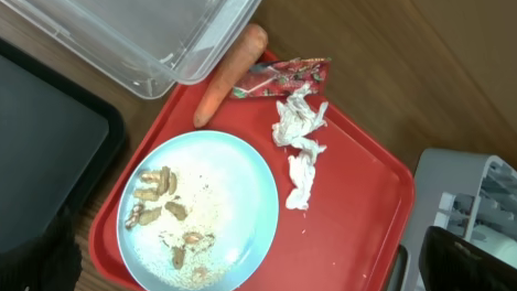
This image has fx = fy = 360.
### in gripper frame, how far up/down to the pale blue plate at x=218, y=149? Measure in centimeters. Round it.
Down 14 cm

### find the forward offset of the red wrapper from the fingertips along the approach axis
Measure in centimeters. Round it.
34 cm

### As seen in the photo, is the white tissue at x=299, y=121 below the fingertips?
No

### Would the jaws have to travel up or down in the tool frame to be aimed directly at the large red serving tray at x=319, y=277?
Down

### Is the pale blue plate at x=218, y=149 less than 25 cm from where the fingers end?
No

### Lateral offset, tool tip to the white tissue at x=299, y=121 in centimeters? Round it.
Right 6 cm

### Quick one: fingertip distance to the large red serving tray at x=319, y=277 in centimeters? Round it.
43 cm

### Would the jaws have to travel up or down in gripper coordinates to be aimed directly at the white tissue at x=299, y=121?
Down

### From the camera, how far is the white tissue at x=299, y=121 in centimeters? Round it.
45 cm

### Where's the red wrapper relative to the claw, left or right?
Right

